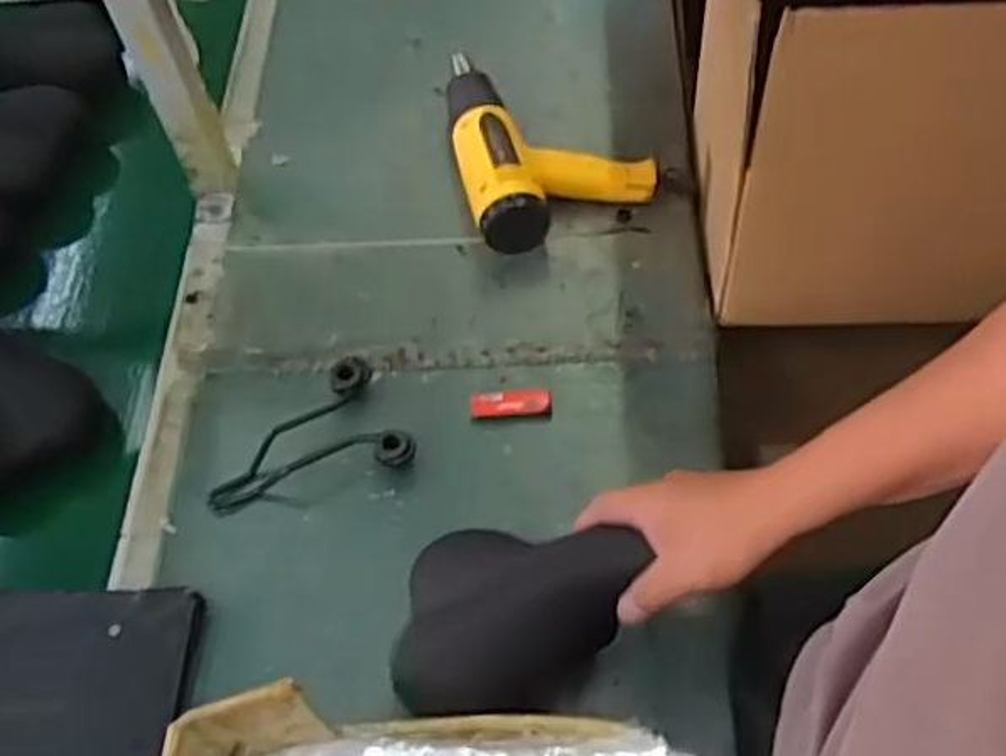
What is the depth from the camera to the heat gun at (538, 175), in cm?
102.3
